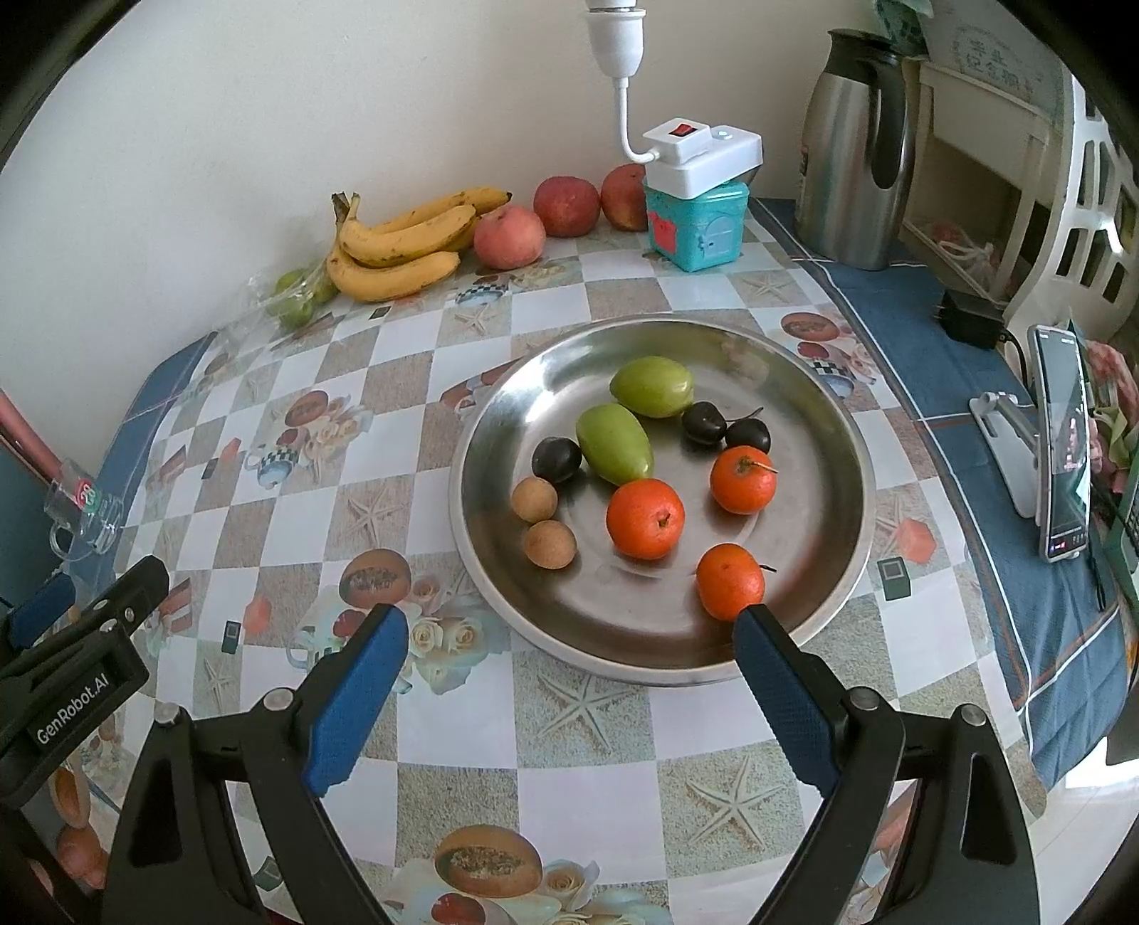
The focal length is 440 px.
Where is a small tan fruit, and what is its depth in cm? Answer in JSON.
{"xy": [532, 499], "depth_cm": 23.4}
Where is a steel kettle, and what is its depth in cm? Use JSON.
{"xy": [832, 181], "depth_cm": 30.1}
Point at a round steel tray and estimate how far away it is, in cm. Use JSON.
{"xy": [611, 615], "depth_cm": 21.4}
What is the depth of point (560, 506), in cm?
25.1
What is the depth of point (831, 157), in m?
0.281
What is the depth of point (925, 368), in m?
0.264
